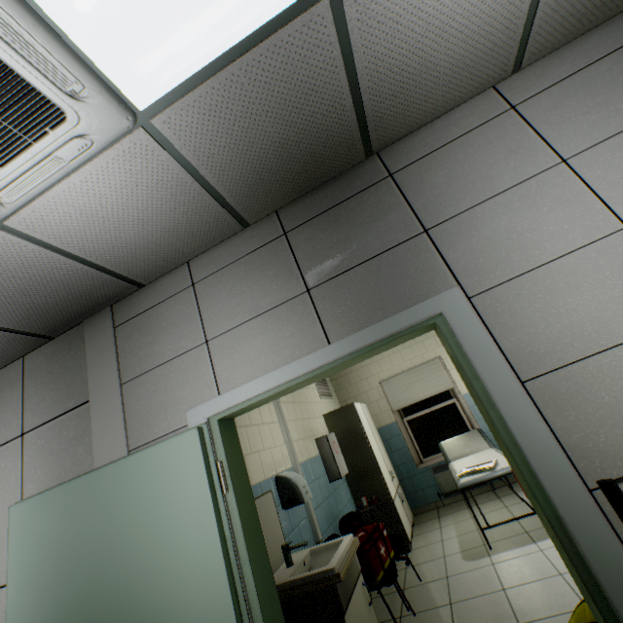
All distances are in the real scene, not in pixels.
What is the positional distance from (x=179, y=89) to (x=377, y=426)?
6271mm

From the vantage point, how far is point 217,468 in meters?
1.88

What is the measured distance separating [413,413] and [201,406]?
5345mm

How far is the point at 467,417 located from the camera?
5953mm

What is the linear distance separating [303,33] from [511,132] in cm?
136

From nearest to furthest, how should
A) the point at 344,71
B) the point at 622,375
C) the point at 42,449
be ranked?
the point at 622,375
the point at 344,71
the point at 42,449

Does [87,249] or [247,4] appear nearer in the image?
[247,4]

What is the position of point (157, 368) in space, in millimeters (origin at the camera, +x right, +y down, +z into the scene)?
(-1130, 417, 2281)

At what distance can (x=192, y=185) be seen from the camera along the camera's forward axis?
6.11ft

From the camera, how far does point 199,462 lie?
1.85 meters

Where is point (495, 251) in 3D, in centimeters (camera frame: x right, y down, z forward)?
(103, -33, 173)

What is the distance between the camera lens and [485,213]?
71.2 inches

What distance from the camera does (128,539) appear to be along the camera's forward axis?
1.81 m

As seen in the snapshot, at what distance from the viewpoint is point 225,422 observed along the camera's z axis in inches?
81.3

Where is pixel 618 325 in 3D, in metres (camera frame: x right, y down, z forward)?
(1.44, 0.07, 1.46)

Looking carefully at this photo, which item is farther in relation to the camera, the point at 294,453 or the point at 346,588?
the point at 294,453

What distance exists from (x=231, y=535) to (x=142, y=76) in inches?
90.7

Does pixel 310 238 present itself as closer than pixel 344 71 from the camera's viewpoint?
No

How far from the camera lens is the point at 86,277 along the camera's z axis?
2.22 meters

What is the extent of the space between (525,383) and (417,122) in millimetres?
1703

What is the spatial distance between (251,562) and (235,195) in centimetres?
217

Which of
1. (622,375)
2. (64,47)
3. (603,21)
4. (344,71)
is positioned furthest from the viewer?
(603,21)

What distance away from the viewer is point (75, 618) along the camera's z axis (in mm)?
1746
